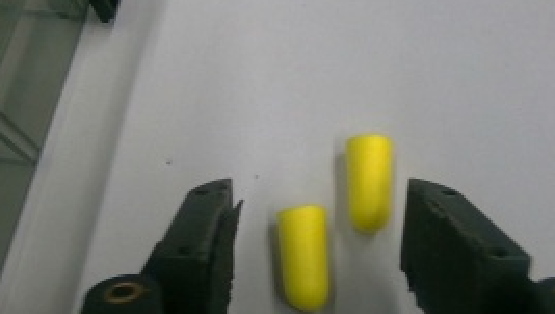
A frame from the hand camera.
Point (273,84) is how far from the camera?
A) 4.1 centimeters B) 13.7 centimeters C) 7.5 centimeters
B) 13.7 centimeters
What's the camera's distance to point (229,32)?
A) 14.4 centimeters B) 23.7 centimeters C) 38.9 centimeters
A) 14.4 centimeters
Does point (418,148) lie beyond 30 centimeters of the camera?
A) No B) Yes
A) No
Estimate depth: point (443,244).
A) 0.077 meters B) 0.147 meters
A) 0.077 meters
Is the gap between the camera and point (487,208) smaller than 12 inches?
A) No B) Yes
B) Yes
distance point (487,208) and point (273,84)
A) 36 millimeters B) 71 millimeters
B) 71 millimeters
